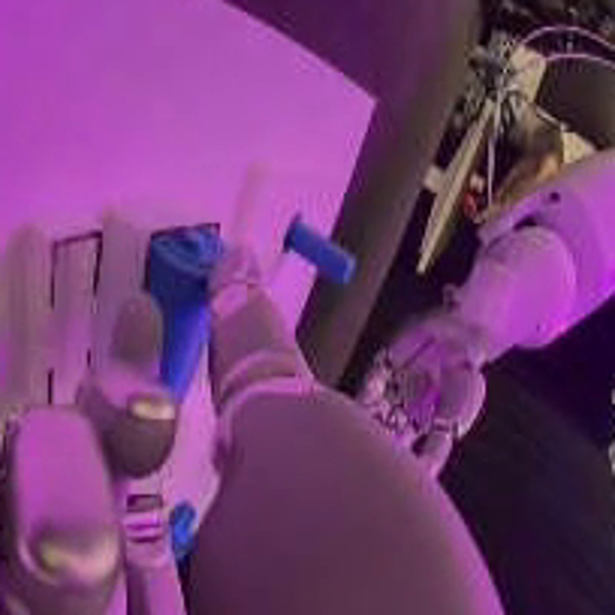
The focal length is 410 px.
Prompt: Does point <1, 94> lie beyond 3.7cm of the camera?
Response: Yes.

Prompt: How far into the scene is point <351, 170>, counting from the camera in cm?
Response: 33.2

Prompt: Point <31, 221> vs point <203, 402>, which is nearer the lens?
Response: point <31, 221>

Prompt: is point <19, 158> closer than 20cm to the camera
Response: Yes.

